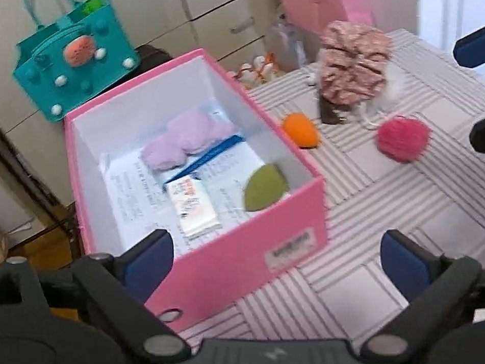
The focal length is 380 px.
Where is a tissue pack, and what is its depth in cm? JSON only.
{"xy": [196, 207], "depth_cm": 41.4}
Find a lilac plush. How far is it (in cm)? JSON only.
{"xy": [188, 143], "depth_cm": 45.9}
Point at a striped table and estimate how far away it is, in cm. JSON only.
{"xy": [448, 189], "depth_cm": 39.6}
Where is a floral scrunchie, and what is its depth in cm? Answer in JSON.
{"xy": [354, 64], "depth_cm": 46.6}
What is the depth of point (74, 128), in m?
0.451
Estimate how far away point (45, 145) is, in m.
1.071
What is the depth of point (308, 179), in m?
0.337
